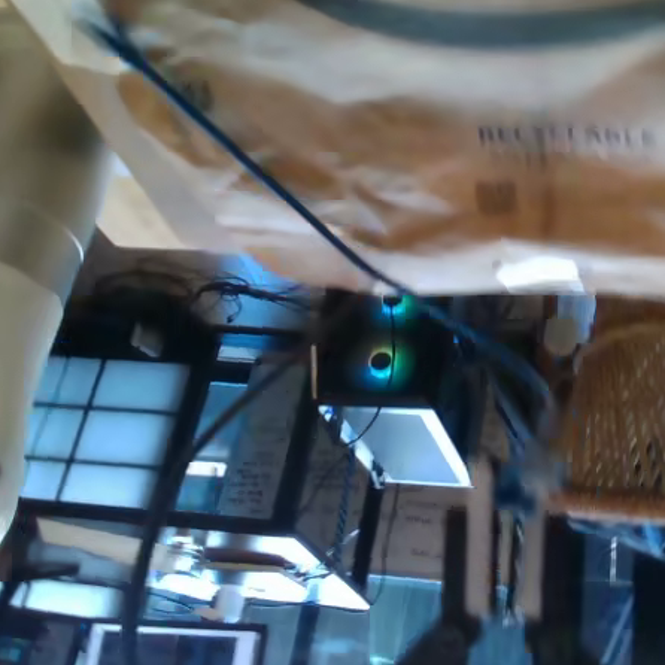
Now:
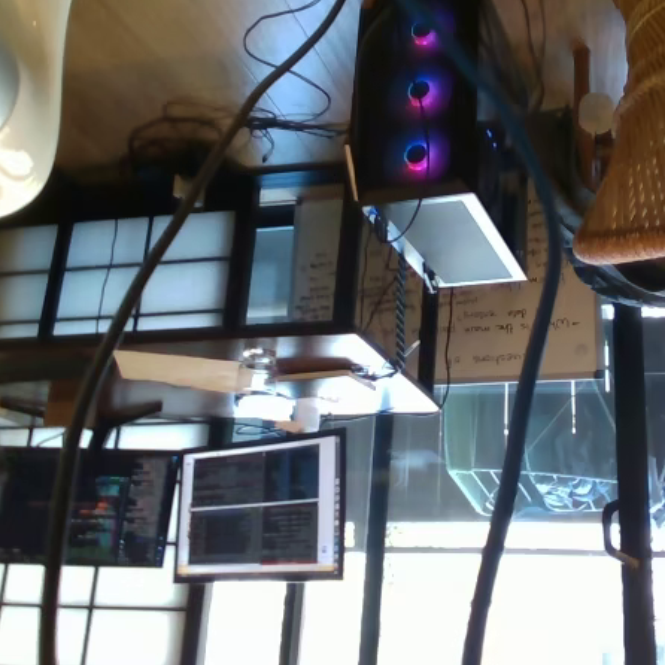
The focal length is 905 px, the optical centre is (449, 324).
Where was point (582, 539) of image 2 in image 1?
out of view
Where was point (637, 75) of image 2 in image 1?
[603, 321]
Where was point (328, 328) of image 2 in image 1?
[265, 527]
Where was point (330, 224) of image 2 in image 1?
[285, 389]
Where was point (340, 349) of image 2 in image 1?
[274, 547]
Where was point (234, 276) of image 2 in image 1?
[179, 432]
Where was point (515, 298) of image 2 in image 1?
[459, 494]
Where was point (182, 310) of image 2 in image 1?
[118, 462]
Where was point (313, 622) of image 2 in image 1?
out of view
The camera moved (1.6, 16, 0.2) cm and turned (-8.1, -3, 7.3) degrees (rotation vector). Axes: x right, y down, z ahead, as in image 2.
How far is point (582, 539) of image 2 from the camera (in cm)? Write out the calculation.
Match in image 1: out of view, so can't triangulate
Depth ~ 304.7 cm
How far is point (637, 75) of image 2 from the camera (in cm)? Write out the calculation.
Match in image 1: (603, 321)
Lens distortion: small
Corrected for the turn = (603, 321) rotated by (8.1, 3, -7.3) degrees = (644, 169)
Disparity in y = 169 - 75 = 94 px
Pixels from centre = 169 - 324 = -155 px
Depth = (focal length * move down - pixels from centre * move ahead) / disparity = (905 * 16 - (-155) * 0.2) / 94 = (14480 - (-31)) / 94 = 14511 / 94 = 154.4 cm
